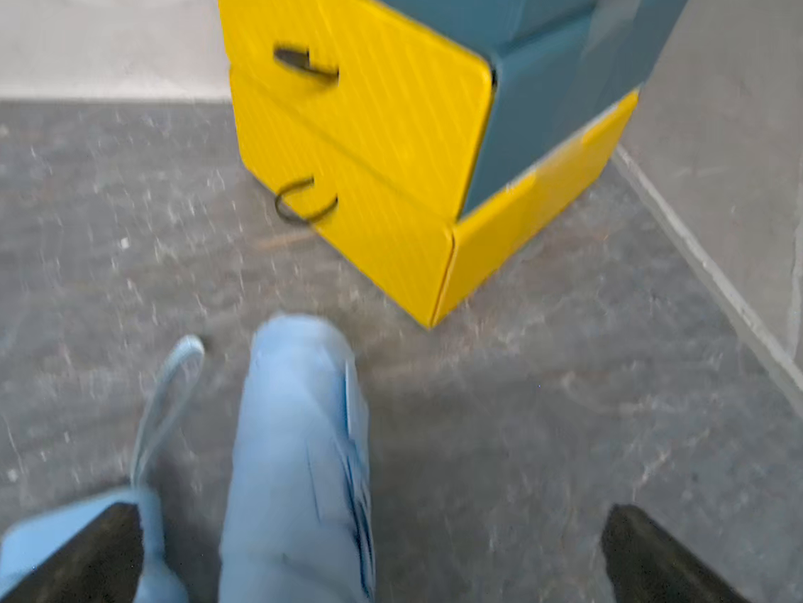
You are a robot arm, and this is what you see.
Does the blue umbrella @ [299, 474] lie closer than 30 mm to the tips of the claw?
no
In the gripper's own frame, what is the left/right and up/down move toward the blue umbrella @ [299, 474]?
28 mm to the left, 46 mm down
